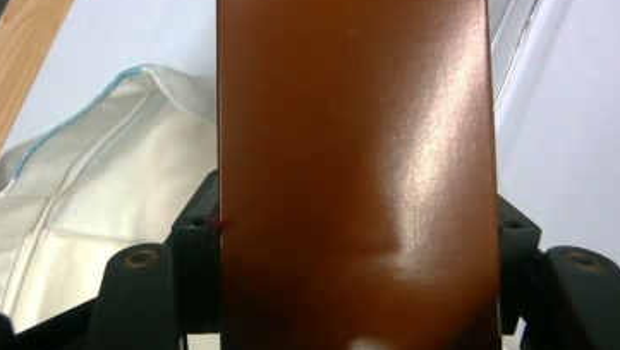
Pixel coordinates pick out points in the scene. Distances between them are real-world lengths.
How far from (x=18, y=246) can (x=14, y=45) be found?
23.4 centimetres

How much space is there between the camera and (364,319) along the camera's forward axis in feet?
0.241

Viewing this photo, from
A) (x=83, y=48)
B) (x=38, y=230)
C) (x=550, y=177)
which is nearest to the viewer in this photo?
(x=38, y=230)

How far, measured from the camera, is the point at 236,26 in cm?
7.7

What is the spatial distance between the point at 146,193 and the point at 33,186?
6.6cm

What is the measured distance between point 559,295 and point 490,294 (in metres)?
0.013

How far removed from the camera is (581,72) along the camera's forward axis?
26.2cm

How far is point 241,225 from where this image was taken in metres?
0.075

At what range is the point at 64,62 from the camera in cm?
31.2

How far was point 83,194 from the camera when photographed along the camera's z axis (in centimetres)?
23.1

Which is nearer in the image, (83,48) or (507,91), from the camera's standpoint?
(507,91)

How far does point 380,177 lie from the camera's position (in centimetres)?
7.5

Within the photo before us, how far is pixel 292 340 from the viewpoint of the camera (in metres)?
0.073

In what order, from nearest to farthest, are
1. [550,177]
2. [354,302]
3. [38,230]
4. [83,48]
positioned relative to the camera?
1. [354,302]
2. [38,230]
3. [550,177]
4. [83,48]

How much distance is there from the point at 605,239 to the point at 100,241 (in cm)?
33.2

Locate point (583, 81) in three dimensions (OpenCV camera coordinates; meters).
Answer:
(0.190, -0.065, 0.261)

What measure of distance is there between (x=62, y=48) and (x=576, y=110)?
1.325 ft

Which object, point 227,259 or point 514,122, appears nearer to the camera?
point 227,259

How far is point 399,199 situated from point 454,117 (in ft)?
0.066

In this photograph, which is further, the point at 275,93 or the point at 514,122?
the point at 514,122

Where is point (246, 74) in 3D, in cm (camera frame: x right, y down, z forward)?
(-1.3, -2.1, 7.7)

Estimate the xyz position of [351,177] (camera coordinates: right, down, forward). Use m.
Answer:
(0.008, 0.001, 0.075)

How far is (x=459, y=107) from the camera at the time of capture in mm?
76
